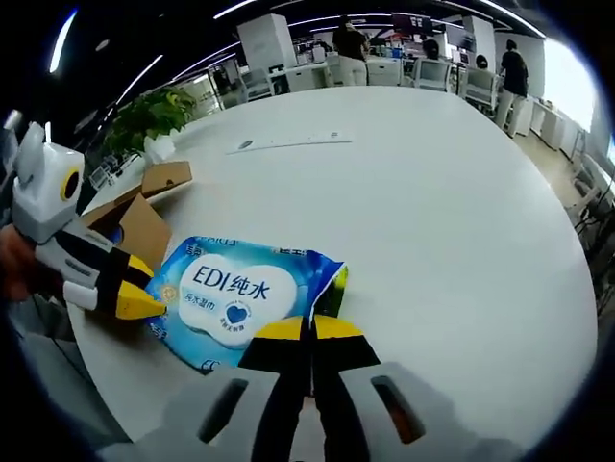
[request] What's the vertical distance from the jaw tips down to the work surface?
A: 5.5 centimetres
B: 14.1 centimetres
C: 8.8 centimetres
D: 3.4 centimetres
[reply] D
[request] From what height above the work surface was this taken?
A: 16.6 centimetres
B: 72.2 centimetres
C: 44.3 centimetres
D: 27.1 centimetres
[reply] A
